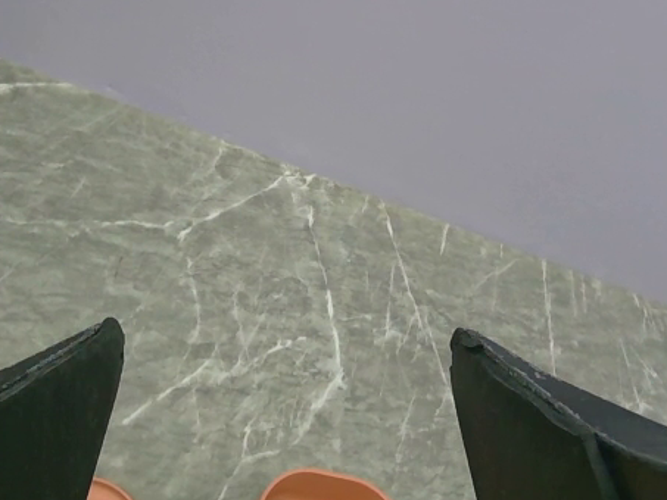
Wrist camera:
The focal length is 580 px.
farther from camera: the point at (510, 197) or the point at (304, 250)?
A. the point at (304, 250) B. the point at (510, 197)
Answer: B
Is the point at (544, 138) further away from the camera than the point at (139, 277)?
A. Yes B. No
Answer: A
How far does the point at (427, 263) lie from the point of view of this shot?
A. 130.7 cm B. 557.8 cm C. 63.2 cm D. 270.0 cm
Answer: C
